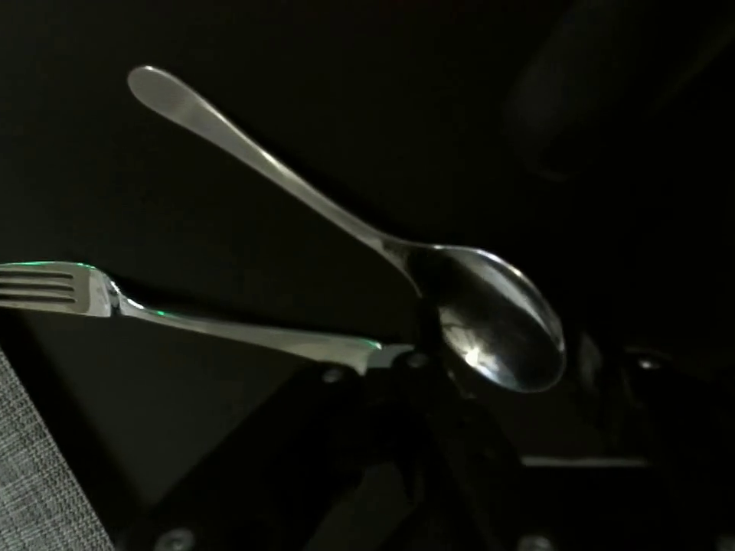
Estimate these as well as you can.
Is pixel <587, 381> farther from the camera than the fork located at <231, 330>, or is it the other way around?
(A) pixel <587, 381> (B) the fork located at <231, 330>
B

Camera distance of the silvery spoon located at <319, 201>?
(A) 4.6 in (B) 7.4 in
B

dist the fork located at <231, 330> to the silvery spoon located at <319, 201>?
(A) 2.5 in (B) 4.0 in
A

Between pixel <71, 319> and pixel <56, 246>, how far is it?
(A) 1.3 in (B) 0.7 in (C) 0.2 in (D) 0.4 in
A

